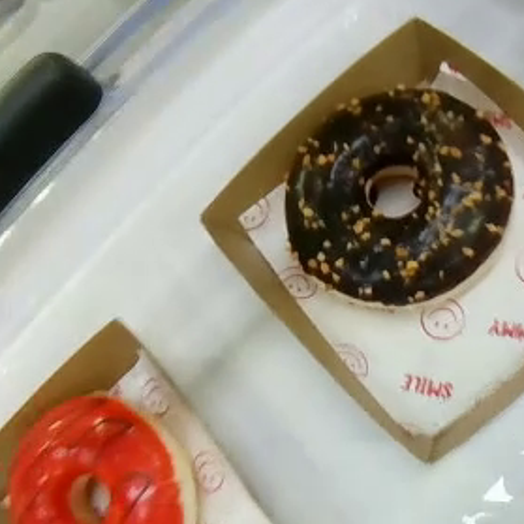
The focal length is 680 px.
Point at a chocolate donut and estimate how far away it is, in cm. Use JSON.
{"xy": [423, 136], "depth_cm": 25.6}
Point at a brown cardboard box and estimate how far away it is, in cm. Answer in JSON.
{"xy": [406, 59], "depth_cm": 27.7}
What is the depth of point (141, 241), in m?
0.318
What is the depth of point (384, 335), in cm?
28.2
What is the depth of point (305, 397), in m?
0.287
